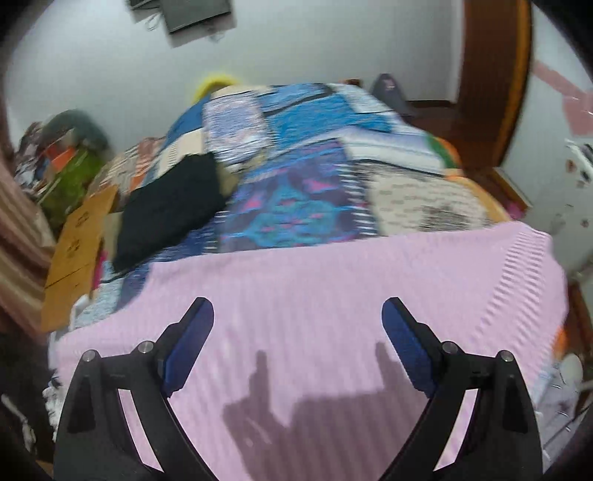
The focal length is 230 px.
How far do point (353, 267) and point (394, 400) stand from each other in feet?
0.425

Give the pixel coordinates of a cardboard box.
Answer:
[74,252]

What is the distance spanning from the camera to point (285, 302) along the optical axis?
197mm

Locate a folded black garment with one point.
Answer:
[171,207]

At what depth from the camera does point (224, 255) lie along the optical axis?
10.02 inches

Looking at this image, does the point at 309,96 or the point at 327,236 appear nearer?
the point at 327,236

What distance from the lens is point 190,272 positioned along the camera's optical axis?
0.245m

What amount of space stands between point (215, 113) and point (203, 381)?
0.662 meters

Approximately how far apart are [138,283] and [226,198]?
0.646 feet

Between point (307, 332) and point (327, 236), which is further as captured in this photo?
point (327, 236)

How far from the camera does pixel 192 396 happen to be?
0.161 meters

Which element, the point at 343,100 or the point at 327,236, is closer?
the point at 327,236

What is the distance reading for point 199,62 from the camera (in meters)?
0.997

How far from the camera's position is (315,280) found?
0.209 m

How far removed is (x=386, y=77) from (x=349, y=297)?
5.946 ft

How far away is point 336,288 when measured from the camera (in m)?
0.202

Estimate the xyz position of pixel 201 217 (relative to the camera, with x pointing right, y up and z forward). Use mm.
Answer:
(-150, 34, 332)

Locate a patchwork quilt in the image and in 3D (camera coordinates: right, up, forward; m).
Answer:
[297, 192], at (0.000, 0.063, 0.302)

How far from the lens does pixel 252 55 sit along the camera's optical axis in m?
1.070

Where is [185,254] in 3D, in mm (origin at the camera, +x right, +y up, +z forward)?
(-166, -22, 309)
